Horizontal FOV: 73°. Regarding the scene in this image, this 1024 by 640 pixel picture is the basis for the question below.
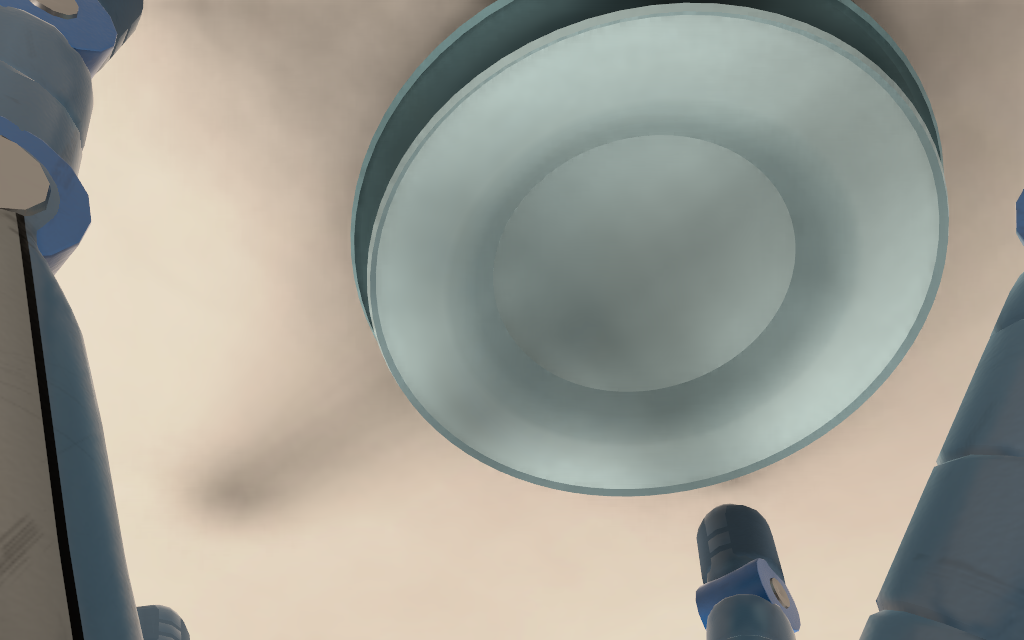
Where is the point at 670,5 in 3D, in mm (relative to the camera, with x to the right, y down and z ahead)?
(22, -43, 94)

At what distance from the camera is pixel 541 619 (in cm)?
23.8

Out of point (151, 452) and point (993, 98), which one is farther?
point (151, 452)

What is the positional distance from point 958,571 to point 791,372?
0.094 metres

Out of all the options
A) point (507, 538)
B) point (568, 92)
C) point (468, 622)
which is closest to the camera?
point (568, 92)

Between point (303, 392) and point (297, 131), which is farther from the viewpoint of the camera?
point (303, 392)

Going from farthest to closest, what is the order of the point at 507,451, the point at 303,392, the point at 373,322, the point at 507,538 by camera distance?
1. the point at 507,538
2. the point at 303,392
3. the point at 507,451
4. the point at 373,322

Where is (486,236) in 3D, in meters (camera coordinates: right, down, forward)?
(-0.004, -0.015, 0.121)

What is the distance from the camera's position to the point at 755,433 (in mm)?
142

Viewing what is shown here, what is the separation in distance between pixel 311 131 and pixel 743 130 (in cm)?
8.2

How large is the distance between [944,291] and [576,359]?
90 millimetres

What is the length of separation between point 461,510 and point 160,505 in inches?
3.46

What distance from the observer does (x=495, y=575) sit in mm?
223

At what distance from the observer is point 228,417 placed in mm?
182

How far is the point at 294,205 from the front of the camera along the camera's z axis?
0.146m

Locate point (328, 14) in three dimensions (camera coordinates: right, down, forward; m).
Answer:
(-0.033, -0.055, 0.125)

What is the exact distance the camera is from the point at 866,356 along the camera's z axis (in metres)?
0.130

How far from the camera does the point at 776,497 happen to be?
0.661ft

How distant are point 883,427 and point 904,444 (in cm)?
1.0

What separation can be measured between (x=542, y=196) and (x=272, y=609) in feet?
0.609

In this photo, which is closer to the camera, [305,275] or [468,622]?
[305,275]

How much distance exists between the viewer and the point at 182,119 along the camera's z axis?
0.136 m

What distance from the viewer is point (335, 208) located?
0.482 ft
